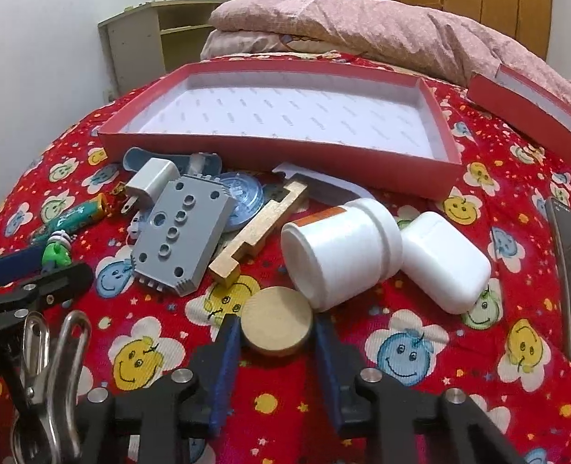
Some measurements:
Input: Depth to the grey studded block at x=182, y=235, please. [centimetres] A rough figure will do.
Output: 14
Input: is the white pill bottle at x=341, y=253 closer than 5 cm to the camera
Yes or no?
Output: No
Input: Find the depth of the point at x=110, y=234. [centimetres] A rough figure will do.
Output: 16
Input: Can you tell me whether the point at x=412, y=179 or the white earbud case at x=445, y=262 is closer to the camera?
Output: white earbud case at x=445, y=262
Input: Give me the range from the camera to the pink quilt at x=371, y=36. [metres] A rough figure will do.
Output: 0.59
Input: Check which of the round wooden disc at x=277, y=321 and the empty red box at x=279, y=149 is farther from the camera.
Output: empty red box
